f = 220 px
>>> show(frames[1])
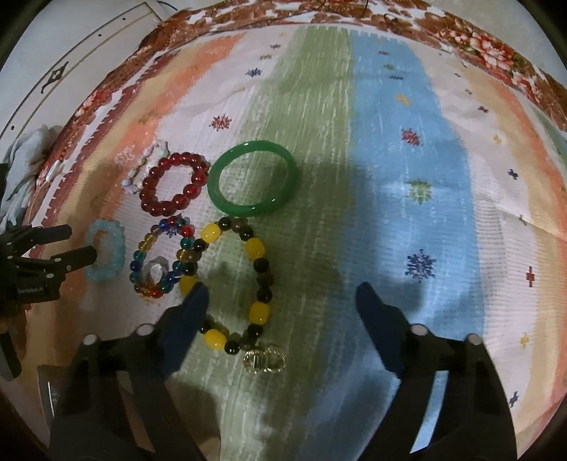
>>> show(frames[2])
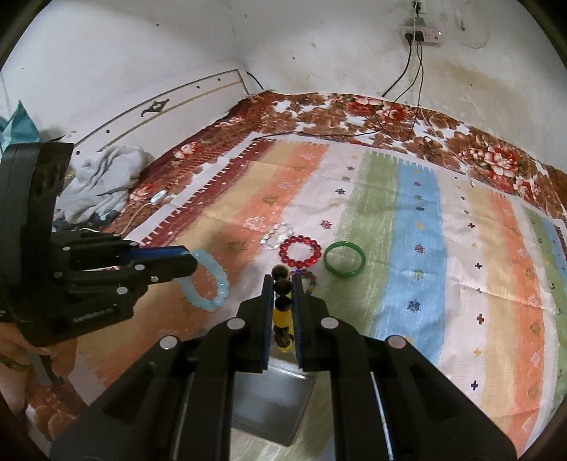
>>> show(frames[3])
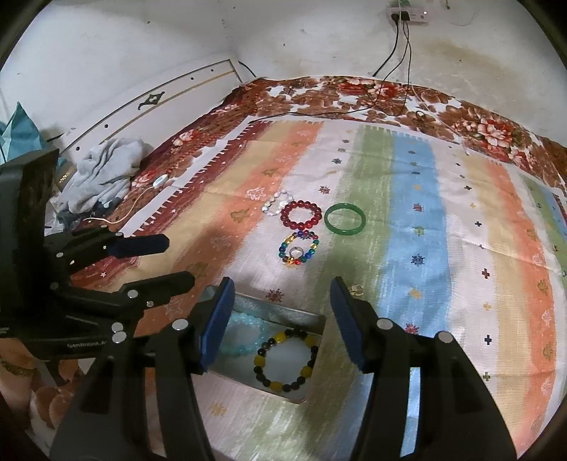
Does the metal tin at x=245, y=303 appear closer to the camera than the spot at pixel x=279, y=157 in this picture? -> Yes.
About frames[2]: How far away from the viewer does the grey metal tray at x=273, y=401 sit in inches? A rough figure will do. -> 8 inches.
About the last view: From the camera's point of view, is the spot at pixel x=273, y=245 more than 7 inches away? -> Yes.
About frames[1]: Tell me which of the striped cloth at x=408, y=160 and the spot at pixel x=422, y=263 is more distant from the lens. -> The striped cloth at x=408, y=160.
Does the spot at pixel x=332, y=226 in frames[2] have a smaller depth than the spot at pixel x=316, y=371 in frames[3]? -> No.
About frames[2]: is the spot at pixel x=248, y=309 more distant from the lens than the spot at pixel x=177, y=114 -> No.
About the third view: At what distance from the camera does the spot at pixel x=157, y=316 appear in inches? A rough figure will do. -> 11 inches.
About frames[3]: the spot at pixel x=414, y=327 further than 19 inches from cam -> No.
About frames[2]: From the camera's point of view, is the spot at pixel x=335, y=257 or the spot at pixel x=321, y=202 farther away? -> The spot at pixel x=321, y=202.
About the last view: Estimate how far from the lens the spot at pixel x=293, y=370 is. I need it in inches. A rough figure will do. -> 9 inches.
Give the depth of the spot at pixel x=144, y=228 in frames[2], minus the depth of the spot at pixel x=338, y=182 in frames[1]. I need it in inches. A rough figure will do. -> 11 inches.
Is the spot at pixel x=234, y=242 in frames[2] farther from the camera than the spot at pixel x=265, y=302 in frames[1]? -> Yes.
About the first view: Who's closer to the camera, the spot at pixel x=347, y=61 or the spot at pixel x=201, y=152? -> The spot at pixel x=201, y=152.
